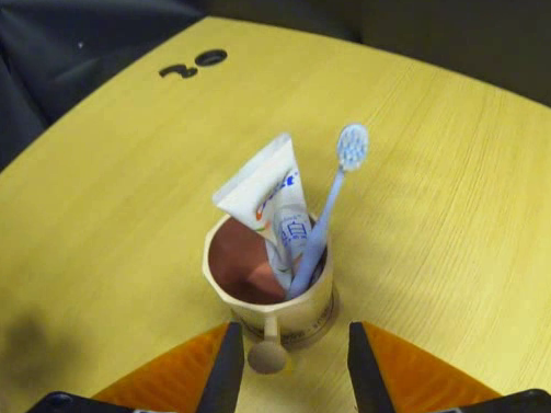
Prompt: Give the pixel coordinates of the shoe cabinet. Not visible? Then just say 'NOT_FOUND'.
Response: NOT_FOUND

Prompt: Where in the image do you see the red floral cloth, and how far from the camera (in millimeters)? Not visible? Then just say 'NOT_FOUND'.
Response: NOT_FOUND

Prompt: Point to the cup, then give the depth in millimeters. Not visible? Then just say 'NOT_FOUND'.
Response: column 270, row 289, 281 millimetres

